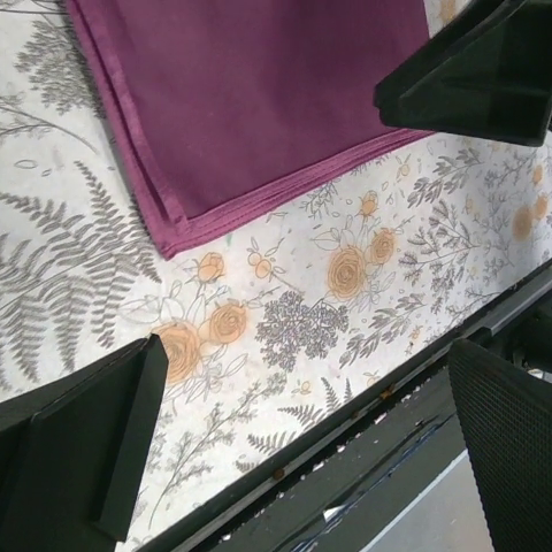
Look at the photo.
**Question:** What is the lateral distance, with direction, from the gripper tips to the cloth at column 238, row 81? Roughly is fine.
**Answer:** 0.04 m left

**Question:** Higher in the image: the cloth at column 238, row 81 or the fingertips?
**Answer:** the cloth at column 238, row 81

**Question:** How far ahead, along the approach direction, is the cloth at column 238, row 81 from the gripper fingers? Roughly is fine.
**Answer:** roughly 0.19 m

